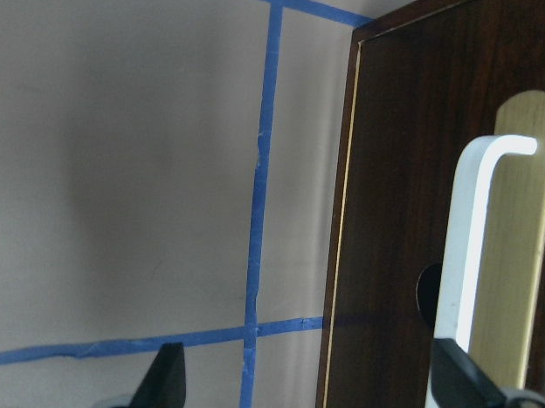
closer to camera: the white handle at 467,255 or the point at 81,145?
the white handle at 467,255
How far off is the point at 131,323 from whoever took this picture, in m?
0.269 metres
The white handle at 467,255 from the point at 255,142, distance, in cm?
16.9 centimetres
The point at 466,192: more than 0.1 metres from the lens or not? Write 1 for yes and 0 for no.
1
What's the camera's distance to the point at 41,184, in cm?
23.9 centimetres
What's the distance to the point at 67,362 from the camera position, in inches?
10.1 inches
